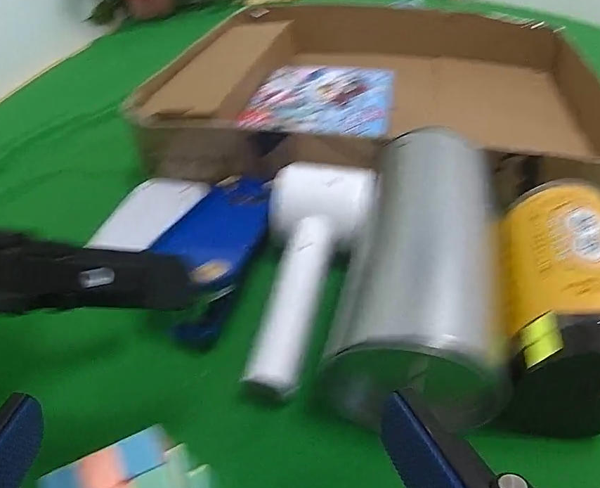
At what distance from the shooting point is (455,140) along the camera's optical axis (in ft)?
0.892

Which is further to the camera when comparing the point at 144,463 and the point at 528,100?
the point at 528,100

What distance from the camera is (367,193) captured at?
0.938 feet

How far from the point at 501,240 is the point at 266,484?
0.611 feet

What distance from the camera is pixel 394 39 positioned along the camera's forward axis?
0.603 metres

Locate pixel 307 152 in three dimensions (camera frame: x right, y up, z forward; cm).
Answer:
(0.7, 7.0, 32.9)

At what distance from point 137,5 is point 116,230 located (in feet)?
3.228

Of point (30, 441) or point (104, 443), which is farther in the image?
point (104, 443)

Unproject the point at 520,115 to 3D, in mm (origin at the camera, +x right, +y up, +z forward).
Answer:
(274, 154, 464)

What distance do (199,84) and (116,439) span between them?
345 mm

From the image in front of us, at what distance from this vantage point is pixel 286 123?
40.4cm

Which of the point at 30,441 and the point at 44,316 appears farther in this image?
the point at 44,316

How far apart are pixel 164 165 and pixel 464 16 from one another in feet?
1.596

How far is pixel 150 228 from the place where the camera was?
13.28 inches

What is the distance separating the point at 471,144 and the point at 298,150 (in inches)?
5.13

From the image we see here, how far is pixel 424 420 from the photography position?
0.095 meters

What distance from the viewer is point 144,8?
102.1cm

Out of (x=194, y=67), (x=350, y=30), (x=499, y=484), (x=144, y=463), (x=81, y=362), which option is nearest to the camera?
(x=499, y=484)

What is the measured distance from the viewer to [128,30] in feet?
3.298

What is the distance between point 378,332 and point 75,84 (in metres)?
0.798

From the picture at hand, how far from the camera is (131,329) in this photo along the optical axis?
283 millimetres

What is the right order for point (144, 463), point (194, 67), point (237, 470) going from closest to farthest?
point (144, 463) → point (237, 470) → point (194, 67)

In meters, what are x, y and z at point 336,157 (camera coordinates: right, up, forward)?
(0.028, 0.064, 0.323)
